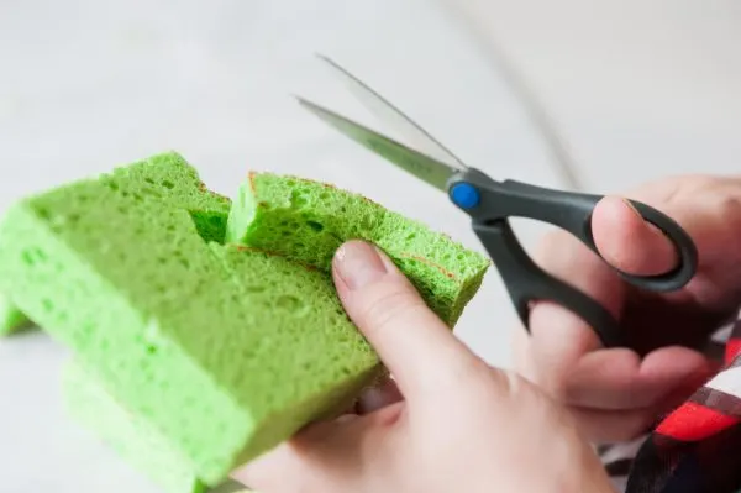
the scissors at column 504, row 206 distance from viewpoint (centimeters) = 52
